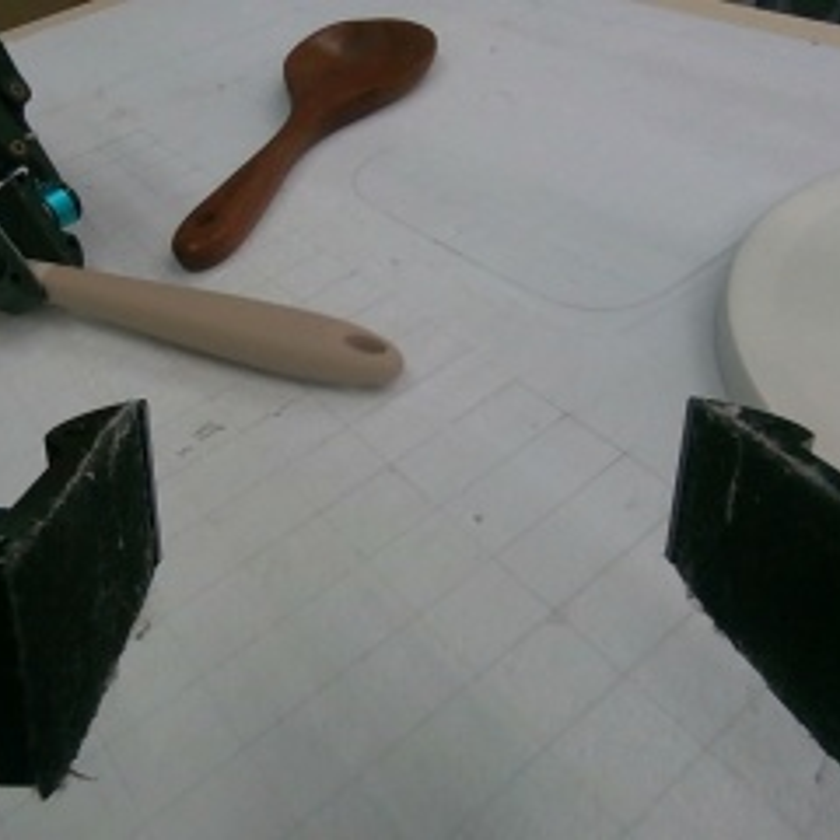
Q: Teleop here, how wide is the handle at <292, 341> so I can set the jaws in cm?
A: Roughly 2.0 cm.
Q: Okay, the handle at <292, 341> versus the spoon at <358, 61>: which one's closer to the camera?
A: The handle.
